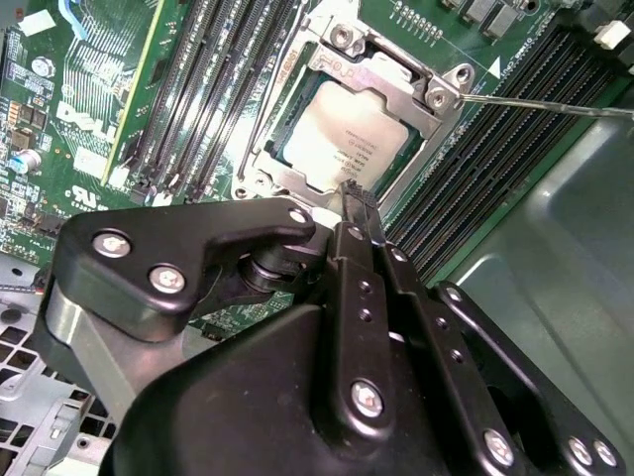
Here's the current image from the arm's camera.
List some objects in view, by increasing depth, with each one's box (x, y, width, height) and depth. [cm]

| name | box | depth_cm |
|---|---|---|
| white connector | [594, 21, 37, 29] | 13.4 |
| black memory slot | [139, 0, 83, 169] | 14.5 |
| metal CPU socket bracket | [232, 0, 244, 214] | 14.7 |
| black memory slot | [194, 0, 100, 199] | 14.9 |
| silver capacitor | [32, 57, 23, 21] | 15.5 |
| black memory slot | [154, 1, 95, 183] | 15.7 |
| green motherboard | [0, 0, 588, 338] | 16.4 |
| silver capacitor | [7, 149, 35, 26] | 16.9 |
| black memory slot | [399, 46, 183, 207] | 17.3 |
| black memory slot | [173, 0, 92, 193] | 17.5 |
| black memory slot | [388, 34, 175, 210] | 17.6 |
| black memory slot | [419, 84, 185, 198] | 20.1 |

